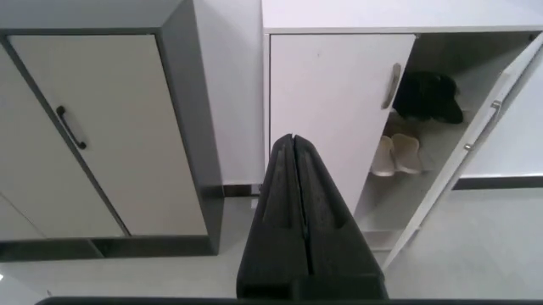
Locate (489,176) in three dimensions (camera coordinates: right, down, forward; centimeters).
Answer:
(93.4, 8.9, 117.7)

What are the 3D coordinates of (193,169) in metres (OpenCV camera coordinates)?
(-0.189, 0.032, 0.684)

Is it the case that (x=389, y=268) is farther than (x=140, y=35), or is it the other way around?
(x=389, y=268)

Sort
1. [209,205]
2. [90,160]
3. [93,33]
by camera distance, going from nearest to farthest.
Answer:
[93,33] → [90,160] → [209,205]

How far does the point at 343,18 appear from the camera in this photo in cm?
49.5

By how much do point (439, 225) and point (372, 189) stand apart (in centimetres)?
33.2

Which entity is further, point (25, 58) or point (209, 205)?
point (209, 205)

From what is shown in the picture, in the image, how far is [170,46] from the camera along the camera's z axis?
514 mm

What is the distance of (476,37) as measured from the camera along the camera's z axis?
2.100 feet

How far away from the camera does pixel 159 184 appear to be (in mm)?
708

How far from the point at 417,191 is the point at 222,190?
0.707 metres

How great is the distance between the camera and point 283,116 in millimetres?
578

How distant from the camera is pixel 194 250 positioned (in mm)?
956

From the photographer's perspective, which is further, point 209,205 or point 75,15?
point 209,205

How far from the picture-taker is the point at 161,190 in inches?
28.47

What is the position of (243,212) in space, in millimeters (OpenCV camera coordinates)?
(-109, 223, 1102)

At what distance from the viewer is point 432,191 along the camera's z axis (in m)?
0.728

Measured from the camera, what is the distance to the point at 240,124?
0.928m

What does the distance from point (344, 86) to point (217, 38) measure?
1.301 ft

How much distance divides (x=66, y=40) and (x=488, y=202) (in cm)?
146.4

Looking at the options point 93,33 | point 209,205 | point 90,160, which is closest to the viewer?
point 93,33

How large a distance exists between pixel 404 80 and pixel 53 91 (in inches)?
30.12

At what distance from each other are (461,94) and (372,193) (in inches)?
16.94
